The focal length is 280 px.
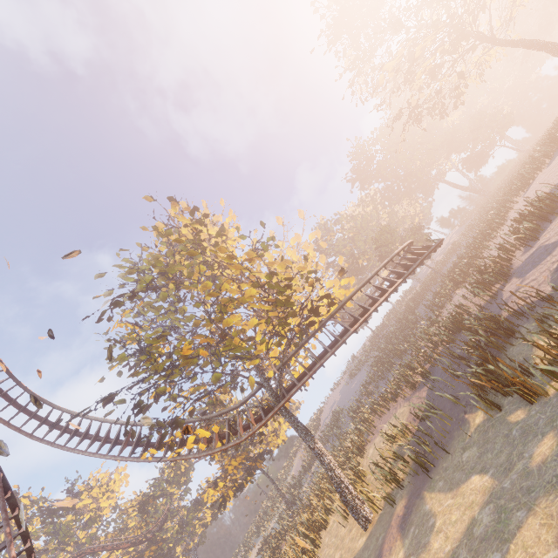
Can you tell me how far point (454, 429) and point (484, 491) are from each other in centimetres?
435

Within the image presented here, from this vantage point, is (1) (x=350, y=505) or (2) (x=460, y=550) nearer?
(2) (x=460, y=550)

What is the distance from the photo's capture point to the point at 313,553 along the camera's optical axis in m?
17.0

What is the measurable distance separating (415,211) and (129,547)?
251 feet

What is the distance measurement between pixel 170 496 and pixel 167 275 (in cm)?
4700

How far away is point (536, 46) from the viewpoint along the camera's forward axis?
2356 centimetres

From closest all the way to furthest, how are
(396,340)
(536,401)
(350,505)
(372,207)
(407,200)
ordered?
(536,401), (350,505), (396,340), (407,200), (372,207)

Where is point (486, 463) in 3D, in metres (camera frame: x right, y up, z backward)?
(5.90, -5.25, -7.95)

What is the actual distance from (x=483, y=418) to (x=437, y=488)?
9.50 ft

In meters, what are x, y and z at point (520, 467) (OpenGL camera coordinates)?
(5.51, -4.30, -6.36)

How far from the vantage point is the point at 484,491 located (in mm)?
7016

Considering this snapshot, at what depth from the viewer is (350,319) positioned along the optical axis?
38781 mm

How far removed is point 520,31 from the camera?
49.2m

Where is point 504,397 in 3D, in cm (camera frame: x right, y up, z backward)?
(766, -401, -948)

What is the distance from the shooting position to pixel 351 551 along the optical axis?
1252 cm

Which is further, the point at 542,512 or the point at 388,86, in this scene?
the point at 388,86

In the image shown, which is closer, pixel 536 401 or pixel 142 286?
pixel 536 401

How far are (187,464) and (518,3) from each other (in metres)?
75.6

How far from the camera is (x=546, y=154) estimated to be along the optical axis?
2384 centimetres

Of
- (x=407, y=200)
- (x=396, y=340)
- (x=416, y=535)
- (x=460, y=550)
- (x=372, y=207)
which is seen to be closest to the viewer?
(x=460, y=550)

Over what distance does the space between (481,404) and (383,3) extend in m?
37.0

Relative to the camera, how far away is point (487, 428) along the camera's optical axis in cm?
920

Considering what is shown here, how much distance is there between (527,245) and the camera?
14.9 m
